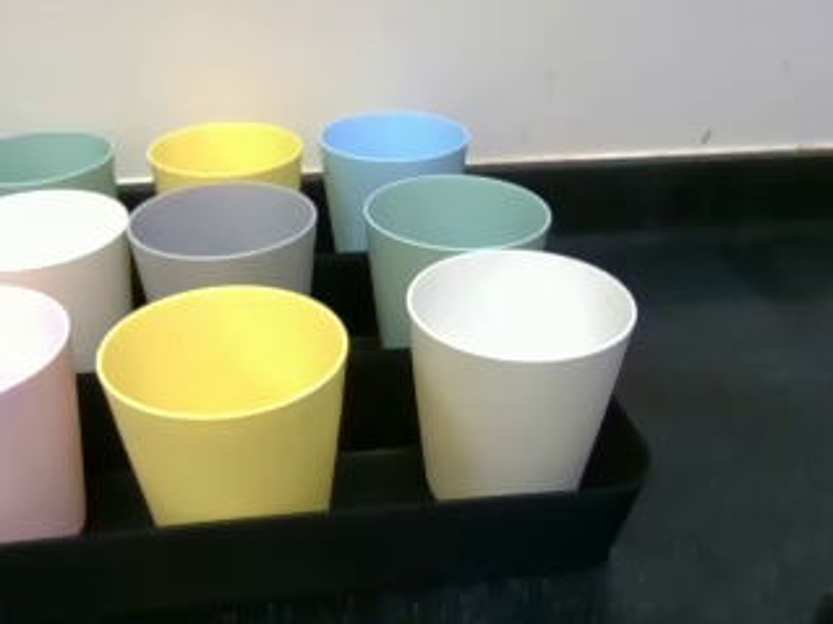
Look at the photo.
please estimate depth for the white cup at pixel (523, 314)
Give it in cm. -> 30.5 cm
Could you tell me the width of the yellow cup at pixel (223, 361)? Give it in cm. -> 6.5 cm
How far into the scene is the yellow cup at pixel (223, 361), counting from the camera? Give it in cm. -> 30.1 cm
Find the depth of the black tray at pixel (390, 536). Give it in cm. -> 26.9 cm
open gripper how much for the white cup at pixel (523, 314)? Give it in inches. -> 2.5 in
